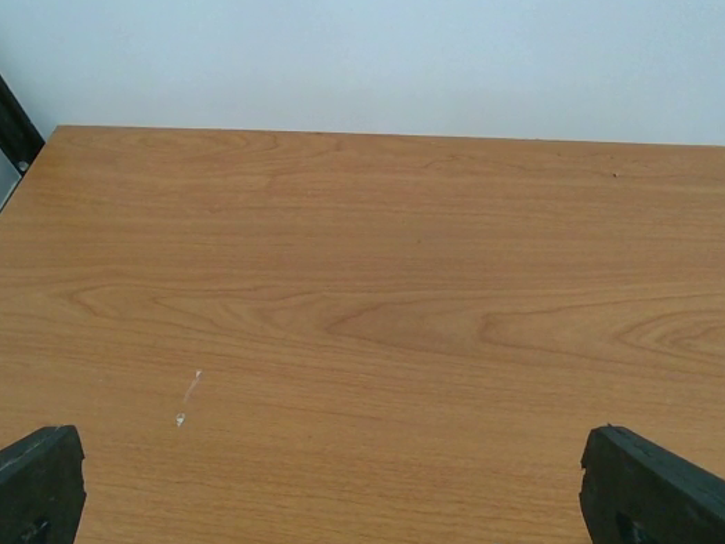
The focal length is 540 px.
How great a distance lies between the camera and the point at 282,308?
395mm

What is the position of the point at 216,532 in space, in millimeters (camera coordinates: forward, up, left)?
(306, -150, 84)

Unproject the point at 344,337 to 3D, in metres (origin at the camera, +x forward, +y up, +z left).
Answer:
(0.379, -0.046, 0.013)

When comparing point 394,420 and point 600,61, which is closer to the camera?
point 394,420

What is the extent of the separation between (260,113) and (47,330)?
264 mm

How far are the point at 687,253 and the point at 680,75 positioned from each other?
0.14m

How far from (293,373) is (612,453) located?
29.1 cm

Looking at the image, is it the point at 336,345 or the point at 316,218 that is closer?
the point at 336,345

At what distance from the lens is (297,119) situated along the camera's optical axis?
0.50m

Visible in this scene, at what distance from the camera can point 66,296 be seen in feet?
1.33

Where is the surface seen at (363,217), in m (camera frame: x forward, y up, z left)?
(0.445, 0.045, -0.001)

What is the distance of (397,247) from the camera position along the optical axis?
0.42 meters

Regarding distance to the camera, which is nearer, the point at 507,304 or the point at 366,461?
the point at 366,461

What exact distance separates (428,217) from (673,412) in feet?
0.70

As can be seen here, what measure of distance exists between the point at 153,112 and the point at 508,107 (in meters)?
0.33

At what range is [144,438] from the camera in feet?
1.11

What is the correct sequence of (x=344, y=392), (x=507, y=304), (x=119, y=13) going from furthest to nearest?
1. (x=119, y=13)
2. (x=507, y=304)
3. (x=344, y=392)

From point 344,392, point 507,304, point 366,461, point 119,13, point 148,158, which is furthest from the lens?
point 148,158

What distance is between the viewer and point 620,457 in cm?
8.6

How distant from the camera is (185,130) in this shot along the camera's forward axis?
0.52 meters

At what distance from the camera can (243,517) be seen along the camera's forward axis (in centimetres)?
31.0

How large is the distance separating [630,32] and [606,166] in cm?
10.8

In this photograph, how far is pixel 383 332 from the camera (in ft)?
1.25
